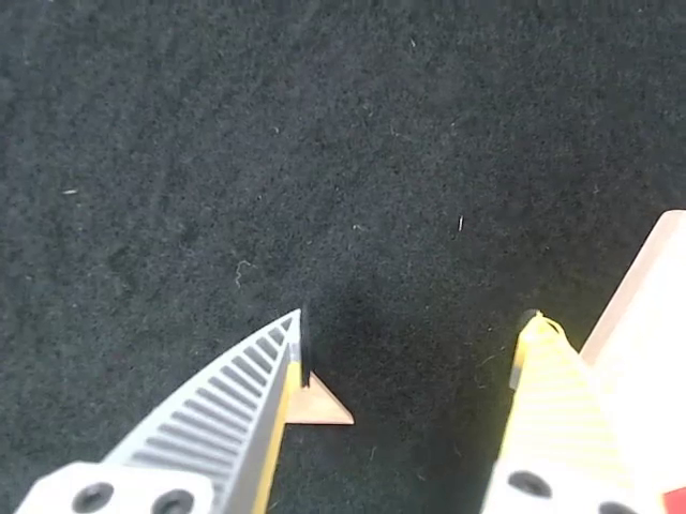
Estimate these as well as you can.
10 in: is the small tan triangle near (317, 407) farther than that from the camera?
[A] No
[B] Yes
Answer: A
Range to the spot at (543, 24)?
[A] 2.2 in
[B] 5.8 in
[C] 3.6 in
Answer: B
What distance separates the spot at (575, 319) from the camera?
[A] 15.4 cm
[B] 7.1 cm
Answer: A
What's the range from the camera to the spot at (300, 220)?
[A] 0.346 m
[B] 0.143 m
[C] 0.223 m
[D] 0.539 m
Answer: B
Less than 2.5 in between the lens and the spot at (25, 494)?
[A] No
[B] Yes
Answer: A
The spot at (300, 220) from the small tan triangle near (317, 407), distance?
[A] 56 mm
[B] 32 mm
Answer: A
